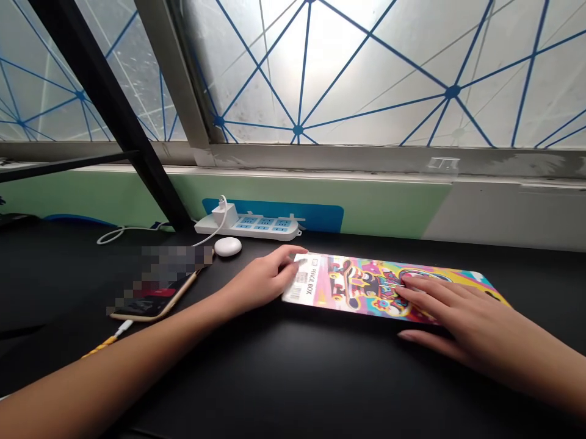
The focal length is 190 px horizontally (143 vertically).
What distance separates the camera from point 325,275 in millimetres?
292

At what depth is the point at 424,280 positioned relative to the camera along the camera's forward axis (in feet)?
0.80

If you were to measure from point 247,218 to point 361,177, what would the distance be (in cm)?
28.8

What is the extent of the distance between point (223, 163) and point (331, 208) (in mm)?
299

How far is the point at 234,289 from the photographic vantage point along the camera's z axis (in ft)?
0.76

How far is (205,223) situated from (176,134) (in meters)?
0.32

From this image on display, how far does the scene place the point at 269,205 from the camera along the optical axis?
0.46 metres

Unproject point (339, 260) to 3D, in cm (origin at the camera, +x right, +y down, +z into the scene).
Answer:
(7.8, 9.0, 31.9)

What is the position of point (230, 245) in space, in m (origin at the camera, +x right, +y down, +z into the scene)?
(-0.126, 0.068, 0.393)

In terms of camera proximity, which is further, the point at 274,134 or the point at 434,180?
the point at 274,134

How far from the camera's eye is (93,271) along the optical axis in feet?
3.54

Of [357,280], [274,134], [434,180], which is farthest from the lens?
[274,134]

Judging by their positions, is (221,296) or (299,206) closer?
(221,296)

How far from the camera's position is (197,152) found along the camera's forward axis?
452 millimetres

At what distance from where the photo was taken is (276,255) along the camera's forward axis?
27.3 cm

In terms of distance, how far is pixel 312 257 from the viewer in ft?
1.07

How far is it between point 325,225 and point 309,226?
0.04 m

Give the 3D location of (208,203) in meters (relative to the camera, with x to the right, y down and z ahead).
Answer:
(-0.213, -0.052, 0.488)

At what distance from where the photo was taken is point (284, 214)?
18.46 inches

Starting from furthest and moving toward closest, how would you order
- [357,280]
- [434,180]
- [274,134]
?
[274,134] > [434,180] > [357,280]

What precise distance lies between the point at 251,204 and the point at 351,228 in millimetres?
251

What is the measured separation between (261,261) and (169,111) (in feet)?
1.71
